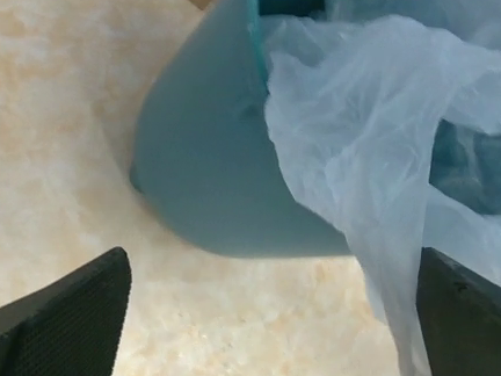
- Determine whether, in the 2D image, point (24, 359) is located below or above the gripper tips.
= below
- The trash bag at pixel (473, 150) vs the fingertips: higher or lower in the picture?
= higher
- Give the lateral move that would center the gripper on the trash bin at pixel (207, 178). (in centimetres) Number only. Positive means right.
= -4.3
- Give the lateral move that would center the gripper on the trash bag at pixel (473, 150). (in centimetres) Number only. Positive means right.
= 13.6
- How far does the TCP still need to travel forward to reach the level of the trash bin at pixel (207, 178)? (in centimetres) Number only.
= 14.5
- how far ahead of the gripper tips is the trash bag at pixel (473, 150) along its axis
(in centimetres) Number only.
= 16.0
